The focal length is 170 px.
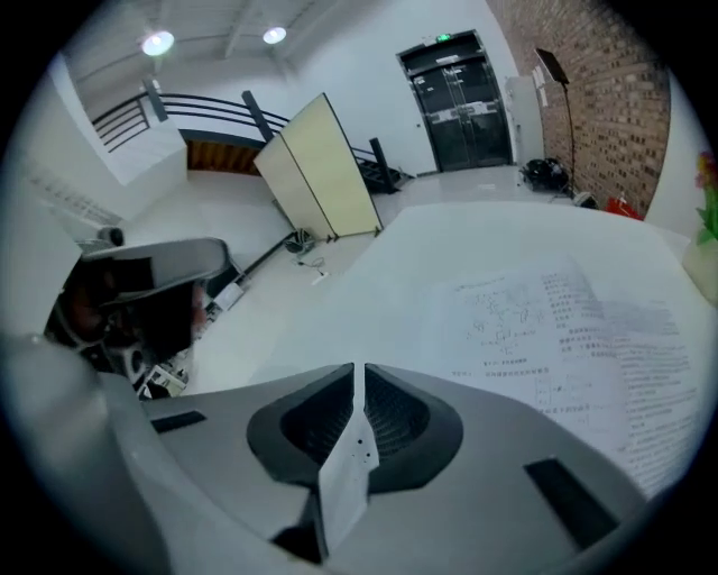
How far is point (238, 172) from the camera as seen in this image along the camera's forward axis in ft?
9.792

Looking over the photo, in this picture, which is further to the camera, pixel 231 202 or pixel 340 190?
pixel 231 202

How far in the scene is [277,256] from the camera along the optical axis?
11.570 ft

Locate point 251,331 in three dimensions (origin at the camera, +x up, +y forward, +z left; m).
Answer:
(-0.572, 1.745, 1.269)

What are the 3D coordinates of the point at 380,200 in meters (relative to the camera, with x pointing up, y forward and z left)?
(1.898, 3.644, -0.474)

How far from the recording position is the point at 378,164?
3319 mm

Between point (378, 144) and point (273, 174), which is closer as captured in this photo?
point (273, 174)

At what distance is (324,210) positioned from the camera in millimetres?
2473

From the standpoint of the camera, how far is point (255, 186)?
11.191 ft

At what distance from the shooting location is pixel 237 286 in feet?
8.619

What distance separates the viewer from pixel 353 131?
3966mm

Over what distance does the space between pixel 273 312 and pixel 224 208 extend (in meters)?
2.995

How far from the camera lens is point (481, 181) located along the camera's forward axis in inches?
98.56

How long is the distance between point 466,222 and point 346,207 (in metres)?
2.226

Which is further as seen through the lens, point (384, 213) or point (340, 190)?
point (384, 213)

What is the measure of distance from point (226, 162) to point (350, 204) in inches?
122.23

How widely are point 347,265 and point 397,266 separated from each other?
176.0 centimetres

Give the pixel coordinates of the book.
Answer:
(561, 327)
